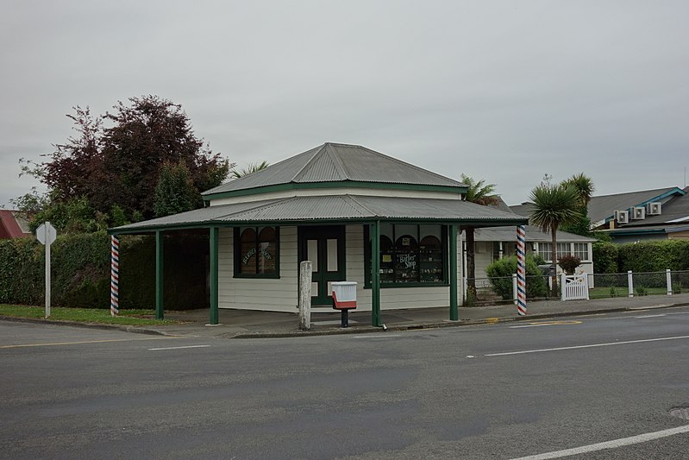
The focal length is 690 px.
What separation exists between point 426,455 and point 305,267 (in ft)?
37.0

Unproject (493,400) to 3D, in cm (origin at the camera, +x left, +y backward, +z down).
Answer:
(-175, -812, 199)

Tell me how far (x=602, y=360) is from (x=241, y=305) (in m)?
13.8

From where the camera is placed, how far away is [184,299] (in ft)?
76.9

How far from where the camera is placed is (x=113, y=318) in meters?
20.0

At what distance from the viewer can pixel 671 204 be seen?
4988 cm

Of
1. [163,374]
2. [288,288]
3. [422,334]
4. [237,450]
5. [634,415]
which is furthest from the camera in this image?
[288,288]

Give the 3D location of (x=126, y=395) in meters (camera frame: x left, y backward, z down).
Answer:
(2.70, -8.56, 2.05)

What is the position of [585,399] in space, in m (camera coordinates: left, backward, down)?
(-2.84, -8.13, 1.99)

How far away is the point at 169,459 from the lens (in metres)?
5.89

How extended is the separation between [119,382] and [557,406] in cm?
571

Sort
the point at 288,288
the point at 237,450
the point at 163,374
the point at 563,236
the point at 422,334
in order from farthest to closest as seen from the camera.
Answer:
the point at 563,236 > the point at 288,288 > the point at 422,334 > the point at 163,374 > the point at 237,450

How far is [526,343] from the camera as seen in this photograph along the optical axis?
43.5 feet

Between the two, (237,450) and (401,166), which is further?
(401,166)

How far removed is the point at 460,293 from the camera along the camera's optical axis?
78.2 feet

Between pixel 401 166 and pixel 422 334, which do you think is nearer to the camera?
pixel 422 334

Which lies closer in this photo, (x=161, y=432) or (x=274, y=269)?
(x=161, y=432)

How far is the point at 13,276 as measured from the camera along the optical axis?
27797 millimetres

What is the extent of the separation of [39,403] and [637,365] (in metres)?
8.31

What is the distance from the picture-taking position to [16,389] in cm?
896

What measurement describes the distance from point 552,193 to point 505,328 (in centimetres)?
1174

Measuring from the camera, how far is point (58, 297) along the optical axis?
25188 mm

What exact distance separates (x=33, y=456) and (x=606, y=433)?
17.3 feet
